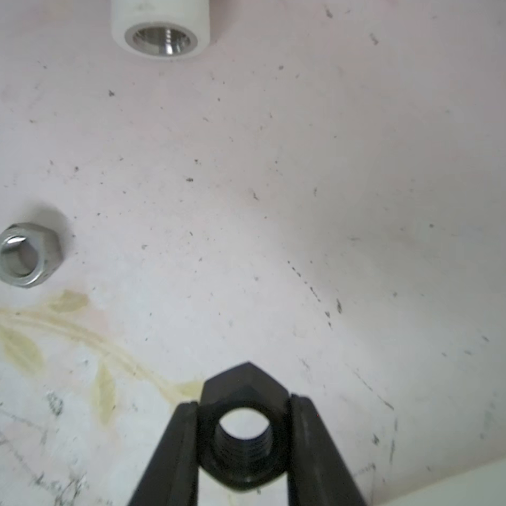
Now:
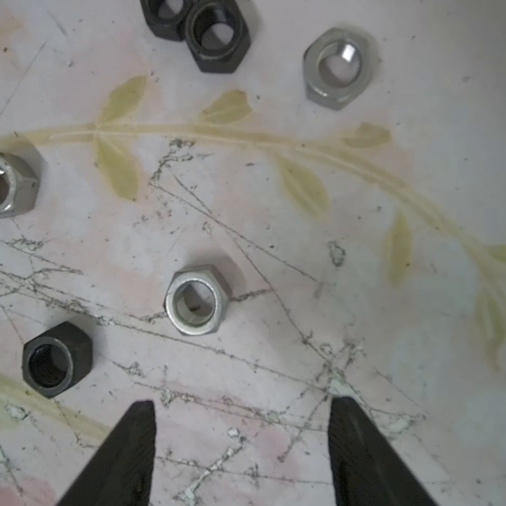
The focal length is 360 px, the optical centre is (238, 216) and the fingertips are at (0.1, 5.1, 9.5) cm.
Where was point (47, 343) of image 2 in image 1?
out of view
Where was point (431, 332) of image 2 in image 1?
[138, 461]
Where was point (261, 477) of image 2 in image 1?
out of view
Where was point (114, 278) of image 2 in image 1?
out of view
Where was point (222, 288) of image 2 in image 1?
out of view
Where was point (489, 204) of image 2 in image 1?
[172, 349]
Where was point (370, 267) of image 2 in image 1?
[84, 412]
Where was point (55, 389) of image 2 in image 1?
out of view
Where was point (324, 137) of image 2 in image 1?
[34, 305]
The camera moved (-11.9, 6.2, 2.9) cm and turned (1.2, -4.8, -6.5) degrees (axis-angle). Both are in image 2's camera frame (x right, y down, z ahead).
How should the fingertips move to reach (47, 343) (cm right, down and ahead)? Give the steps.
In image 1: out of view, so can't triangulate
Estimated depth ~ 14.3 cm
Right of the camera ~ -7.6 cm
Down from the camera ~ 4.7 cm
From the fingertips = (right, down, depth) - fingertips = (-7.6, 4.7, 14.3) - (0.1, 5.1, 9.5) = (-7.7, -0.4, 4.8) cm
If I closed now, would that point be between the fingertips? no
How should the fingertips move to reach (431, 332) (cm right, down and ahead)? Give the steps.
In image 1: (138, 461)
Lens distortion: small
Without the rotation = (138, 461) rotated by (-1.2, 4.8, 6.5) degrees = (142, 455)
Disparity in x = 142 - 431 = -289 px
Pixels from centre = 142 - 238 = -96 px
Depth = (focal length * move right - pixels from centre * move ahead) / disparity = (360 * (-11.9) - (-96) * 2.9) / (-289) = (-4284 - (-278.4)) / (-289) = -4005.6 / (-289) = 13.9 cm
Right of the camera ~ 7.5 cm
Down from the camera ~ 4.2 cm
From the fingertips = (right, down, depth) - fingertips = (7.5, 4.2, 13.9) - (0.1, 5.1, 9.5) = (7.4, -0.9, 4.4) cm
If I closed now, would that point be between the fingertips? no
